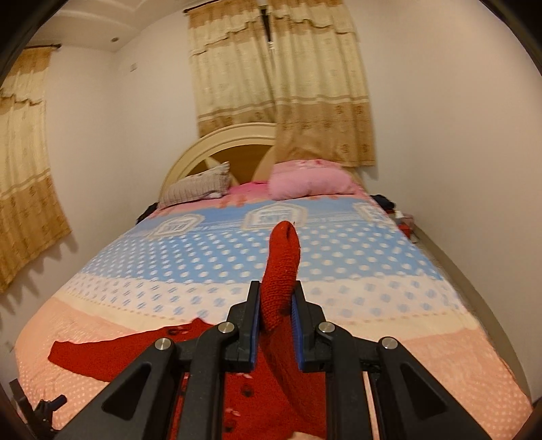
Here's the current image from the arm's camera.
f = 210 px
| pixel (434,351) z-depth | 11.3 inches |
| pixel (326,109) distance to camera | 56.8 inches |
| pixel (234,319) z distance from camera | 3.5 inches |
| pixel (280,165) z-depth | 63.6 inches |
